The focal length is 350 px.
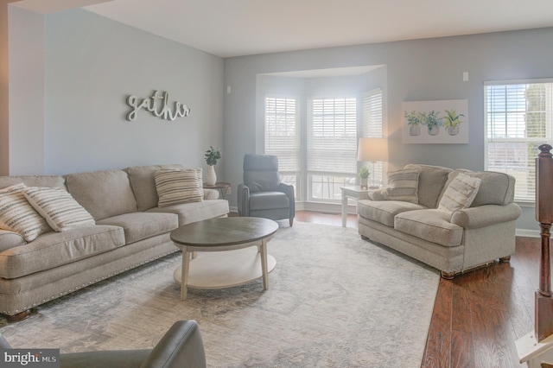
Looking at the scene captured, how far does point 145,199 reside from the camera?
410cm

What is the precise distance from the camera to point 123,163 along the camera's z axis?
14.8 ft

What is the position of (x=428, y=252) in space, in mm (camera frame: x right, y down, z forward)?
(1445, 655, 3340)

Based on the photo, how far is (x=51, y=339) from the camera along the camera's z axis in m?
2.15

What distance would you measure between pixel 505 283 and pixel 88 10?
5.05m

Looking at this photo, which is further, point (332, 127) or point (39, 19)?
point (332, 127)

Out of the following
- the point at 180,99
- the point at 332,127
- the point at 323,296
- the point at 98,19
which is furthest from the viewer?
the point at 332,127

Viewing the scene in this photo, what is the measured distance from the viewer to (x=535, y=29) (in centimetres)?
454

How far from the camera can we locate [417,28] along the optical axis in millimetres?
4559

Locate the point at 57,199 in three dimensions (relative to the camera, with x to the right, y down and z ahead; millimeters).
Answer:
(-1846, 135, 2953)

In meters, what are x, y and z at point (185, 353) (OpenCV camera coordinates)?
(-0.26, 0.48, 0.99)

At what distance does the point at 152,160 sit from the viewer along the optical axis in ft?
16.3

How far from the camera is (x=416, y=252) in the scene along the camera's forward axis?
3.50 meters

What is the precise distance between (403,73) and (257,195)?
9.12 ft

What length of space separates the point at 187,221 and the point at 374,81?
3.80m

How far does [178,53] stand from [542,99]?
5.09 metres

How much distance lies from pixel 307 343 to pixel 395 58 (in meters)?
4.46

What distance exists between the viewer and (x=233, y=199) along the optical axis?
250 inches

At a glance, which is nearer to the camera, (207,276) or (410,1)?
(207,276)

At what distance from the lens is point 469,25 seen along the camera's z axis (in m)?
4.45

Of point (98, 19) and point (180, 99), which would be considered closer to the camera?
point (98, 19)

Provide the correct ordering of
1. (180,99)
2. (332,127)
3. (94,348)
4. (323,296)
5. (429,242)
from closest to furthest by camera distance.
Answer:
(94,348)
(323,296)
(429,242)
(180,99)
(332,127)

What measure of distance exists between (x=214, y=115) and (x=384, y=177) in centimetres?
307
